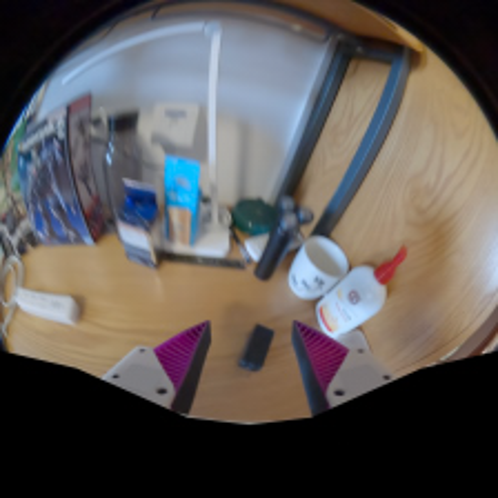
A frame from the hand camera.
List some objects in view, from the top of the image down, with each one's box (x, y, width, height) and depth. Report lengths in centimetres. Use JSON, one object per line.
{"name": "white desk lamp", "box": [62, 22, 167, 236], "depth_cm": 38.0}
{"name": "black mini tripod", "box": [253, 196, 60, 84], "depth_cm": 25.9}
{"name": "green round container", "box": [231, 198, 47, 38], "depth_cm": 44.4}
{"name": "white mug", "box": [289, 236, 60, 64], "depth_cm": 33.9}
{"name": "white glue bottle", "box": [316, 247, 91, 91], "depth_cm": 24.9}
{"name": "small black box", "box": [238, 325, 35, 46], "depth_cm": 23.2}

